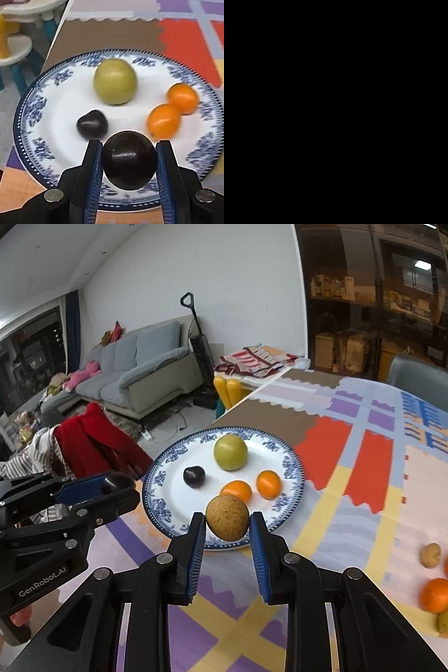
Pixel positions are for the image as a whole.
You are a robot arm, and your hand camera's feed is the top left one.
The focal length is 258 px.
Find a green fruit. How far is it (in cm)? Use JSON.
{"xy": [114, 80], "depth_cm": 25.9}
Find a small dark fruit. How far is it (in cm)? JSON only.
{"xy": [92, 123], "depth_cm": 23.2}
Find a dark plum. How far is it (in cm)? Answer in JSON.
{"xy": [129, 160], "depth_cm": 11.4}
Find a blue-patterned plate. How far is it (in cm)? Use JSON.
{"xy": [32, 107], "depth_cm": 25.9}
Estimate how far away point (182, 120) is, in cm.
26.3
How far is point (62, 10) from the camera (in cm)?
118.6
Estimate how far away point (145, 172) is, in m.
0.12
